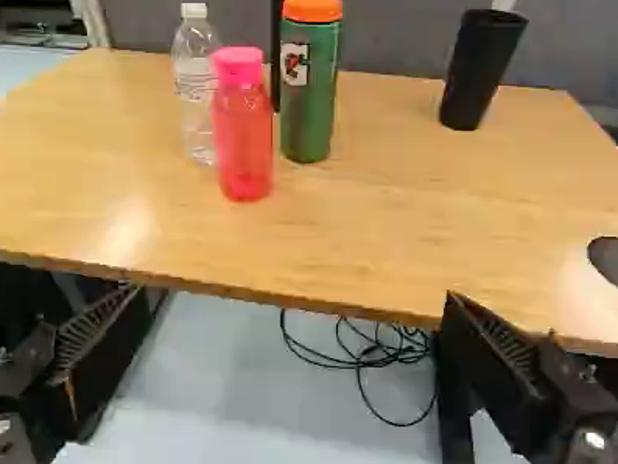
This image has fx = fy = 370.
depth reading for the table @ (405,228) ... 43.7 centimetres
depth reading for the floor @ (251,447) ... 86.4 centimetres
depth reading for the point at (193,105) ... 44.5 centimetres
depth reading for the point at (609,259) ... 41.8 centimetres
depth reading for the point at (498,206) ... 47.7 centimetres
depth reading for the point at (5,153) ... 49.9 centimetres
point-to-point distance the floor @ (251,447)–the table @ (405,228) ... 69.6 centimetres
